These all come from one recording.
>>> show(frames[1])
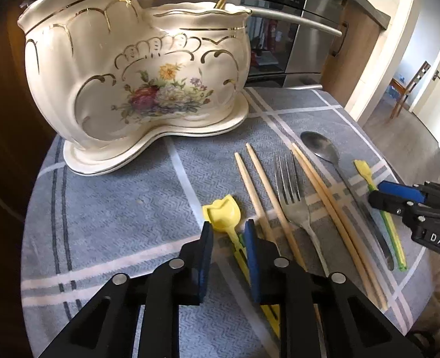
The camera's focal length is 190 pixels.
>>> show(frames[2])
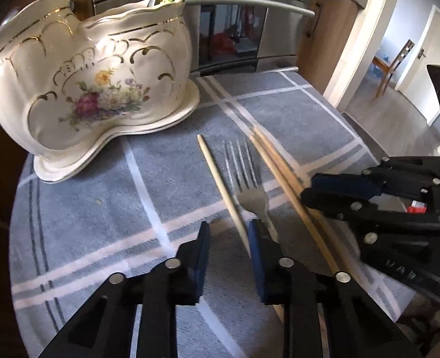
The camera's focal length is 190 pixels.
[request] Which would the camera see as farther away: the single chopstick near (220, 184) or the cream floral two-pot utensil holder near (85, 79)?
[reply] the single chopstick
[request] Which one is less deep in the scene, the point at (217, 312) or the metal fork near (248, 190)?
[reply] the point at (217, 312)
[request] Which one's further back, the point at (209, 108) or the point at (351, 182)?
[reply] the point at (209, 108)
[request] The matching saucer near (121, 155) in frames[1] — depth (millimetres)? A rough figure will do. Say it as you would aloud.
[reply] one hundred thirty-one millimetres
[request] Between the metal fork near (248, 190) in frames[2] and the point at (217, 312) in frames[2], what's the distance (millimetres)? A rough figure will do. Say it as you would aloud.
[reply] ninety-three millimetres
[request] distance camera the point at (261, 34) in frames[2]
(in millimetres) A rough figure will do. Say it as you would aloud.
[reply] three hundred eighty-eight millimetres
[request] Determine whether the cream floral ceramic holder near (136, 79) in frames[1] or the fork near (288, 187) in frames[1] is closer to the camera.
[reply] the cream floral ceramic holder
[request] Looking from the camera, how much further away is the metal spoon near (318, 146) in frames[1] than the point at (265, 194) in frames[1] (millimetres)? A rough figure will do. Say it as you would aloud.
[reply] thirty-seven millimetres
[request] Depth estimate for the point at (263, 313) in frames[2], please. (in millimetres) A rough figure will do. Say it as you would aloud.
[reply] ninety-nine millimetres
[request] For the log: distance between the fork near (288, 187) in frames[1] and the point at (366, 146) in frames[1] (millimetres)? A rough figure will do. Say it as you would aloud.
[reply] one hundred fifty-seven millimetres
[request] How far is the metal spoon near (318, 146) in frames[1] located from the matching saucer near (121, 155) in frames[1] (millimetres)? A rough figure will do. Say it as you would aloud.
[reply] one hundred ninety-three millimetres
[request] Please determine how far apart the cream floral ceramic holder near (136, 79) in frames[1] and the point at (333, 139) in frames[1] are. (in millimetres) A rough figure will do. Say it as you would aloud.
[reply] two hundred seventeen millimetres
